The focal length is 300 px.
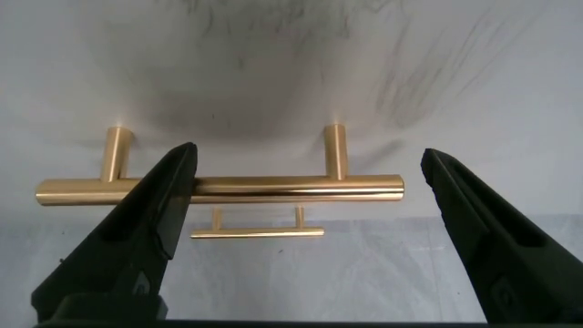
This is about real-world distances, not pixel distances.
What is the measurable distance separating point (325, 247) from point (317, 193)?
0.43 m

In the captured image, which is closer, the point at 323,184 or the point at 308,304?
the point at 323,184

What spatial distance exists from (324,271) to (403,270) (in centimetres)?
14.4

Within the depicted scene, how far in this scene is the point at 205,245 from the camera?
52.9 cm

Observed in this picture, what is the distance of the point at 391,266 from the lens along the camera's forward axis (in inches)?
21.27

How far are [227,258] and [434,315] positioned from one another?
37.6 cm

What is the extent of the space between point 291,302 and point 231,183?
0.45 m

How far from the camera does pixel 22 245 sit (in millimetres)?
515

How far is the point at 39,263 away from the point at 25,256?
3.0 centimetres

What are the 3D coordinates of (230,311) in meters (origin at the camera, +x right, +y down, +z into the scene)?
(-0.101, 0.252, 0.504)

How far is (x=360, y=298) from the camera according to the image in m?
0.53

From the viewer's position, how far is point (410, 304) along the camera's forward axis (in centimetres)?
52.8

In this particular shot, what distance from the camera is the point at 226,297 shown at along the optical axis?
1.669 ft

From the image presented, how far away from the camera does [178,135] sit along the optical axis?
153 mm

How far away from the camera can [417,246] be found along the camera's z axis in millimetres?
551

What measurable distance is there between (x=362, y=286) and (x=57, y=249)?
1.756ft

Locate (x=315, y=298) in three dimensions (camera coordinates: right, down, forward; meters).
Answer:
(0.046, 0.237, 0.519)

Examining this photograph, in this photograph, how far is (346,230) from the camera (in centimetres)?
55.1

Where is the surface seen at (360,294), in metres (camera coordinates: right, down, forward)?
(0.125, 0.233, 0.526)

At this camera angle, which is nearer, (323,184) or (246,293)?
(323,184)

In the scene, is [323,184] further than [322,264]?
No
